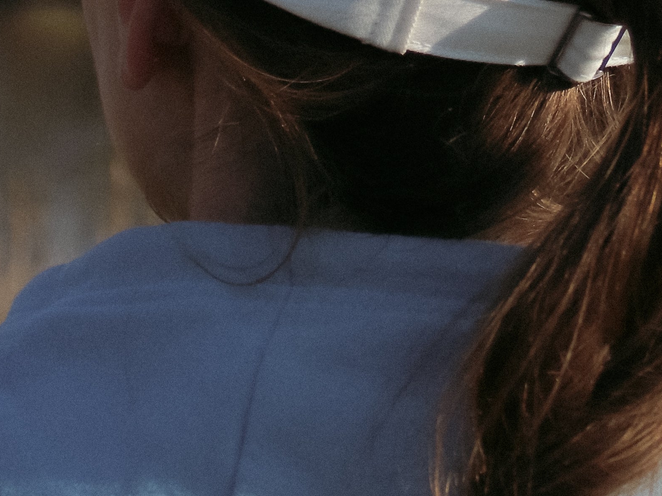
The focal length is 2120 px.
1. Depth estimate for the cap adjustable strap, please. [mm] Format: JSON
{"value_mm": 568}
